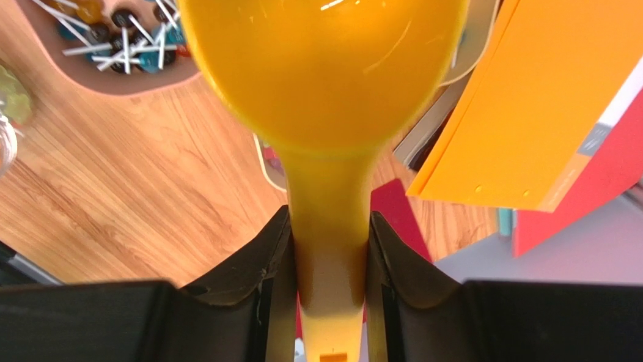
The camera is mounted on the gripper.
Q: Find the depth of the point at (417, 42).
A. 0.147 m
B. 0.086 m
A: B. 0.086 m
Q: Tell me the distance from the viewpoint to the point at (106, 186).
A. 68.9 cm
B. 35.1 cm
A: B. 35.1 cm
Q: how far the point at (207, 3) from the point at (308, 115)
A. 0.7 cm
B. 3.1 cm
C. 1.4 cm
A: B. 3.1 cm
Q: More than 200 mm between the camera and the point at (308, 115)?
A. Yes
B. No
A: B. No
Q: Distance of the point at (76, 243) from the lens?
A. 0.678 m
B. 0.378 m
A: B. 0.378 m
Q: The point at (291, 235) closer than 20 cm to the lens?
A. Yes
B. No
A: A. Yes
